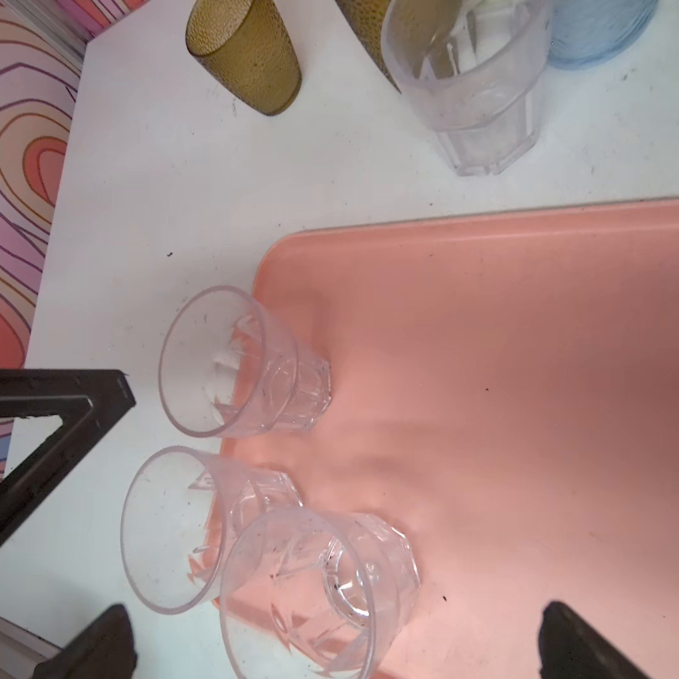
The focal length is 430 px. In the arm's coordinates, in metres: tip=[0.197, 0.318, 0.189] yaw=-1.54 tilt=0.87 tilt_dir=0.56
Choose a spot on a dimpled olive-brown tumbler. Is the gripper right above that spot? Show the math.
Dimpled olive-brown tumbler: pixel (240, 46)
Going straight down, the gripper lands at: (482, 549)
Gap right in the image: about -0.129 m
Gap up in the image: about 0.334 m
Image right, in the arm's axes = (cos(yaw), sin(yaw)) = (cos(-1.54), sin(-1.54)) = (0.031, -1.000)
Image up, in the arm's axes = (-sin(yaw), cos(yaw)) = (1.000, 0.031)
Move = gap right * image right + gap up * image up = -0.129 * (0.031, -1.000) + 0.334 * (1.000, 0.031) = (0.330, 0.139) m
New position = tip + move = (0.197, 0.318) + (0.330, 0.139) = (0.527, 0.457) m
Length of the move = sqrt(0.330^2 + 0.139^2) = 0.358 m
Lined up (within 0.02 m)? 0.358 >= 0.02, so no
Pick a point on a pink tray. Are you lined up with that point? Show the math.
Pink tray: pixel (645, 417)
Going straight down, the gripper lands at: (482, 549)
Gap right in the image: about 0.084 m
Gap up in the image: about 0.062 m
Image right, in the arm's axes = (cos(yaw), sin(yaw)) = (cos(-1.54), sin(-1.54)) = (0.031, -1.000)
Image up, in the arm's axes = (-sin(yaw), cos(yaw)) = (1.000, 0.031)
Move = gap right * image right + gap up * image up = 0.084 * (0.031, -1.000) + 0.062 * (1.000, 0.031) = (0.065, -0.082) m
New position = tip + move = (0.197, 0.318) + (0.065, -0.082) = (0.262, 0.236) m
Length of the move = sqrt(0.065^2 + (-0.082)^2) = 0.105 m
Lined up (within 0.02 m)? 0.105 >= 0.02, so no
